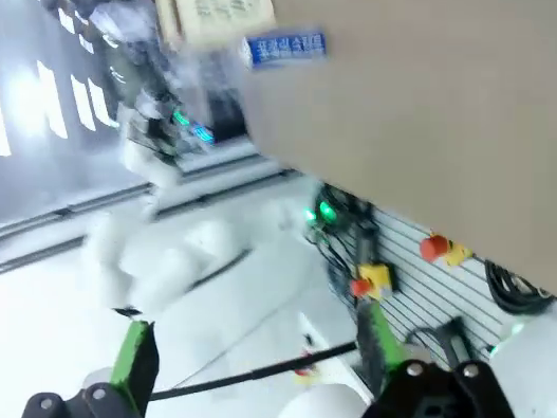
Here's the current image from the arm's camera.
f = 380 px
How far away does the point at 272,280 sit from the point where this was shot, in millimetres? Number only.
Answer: 2251
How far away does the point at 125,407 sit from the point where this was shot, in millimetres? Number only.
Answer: 88
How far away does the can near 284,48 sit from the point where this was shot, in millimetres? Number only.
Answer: 566
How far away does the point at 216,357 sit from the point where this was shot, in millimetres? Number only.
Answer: 2235
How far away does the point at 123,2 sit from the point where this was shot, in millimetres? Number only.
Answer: 2873
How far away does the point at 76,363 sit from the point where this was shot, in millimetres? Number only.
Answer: 1892
